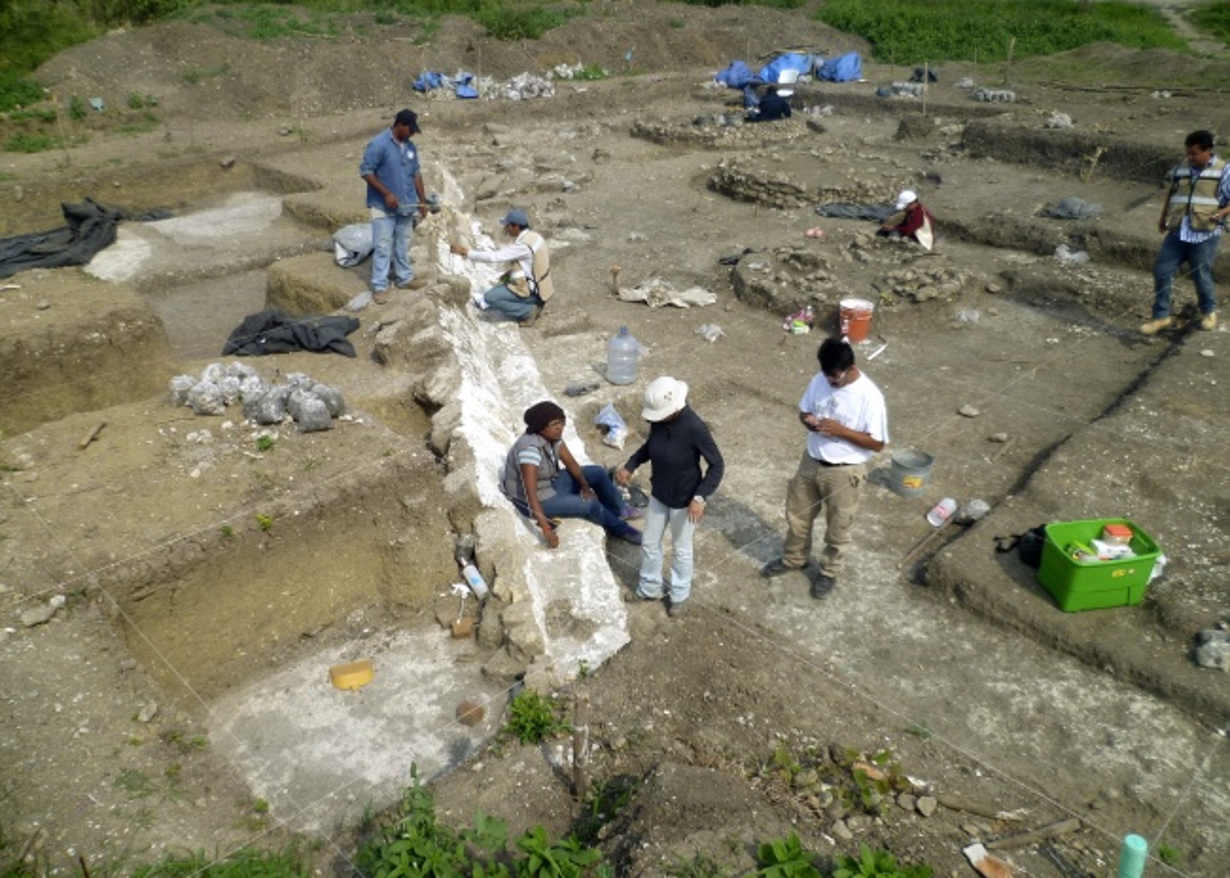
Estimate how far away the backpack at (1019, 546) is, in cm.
550.4
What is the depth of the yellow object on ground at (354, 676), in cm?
530.9
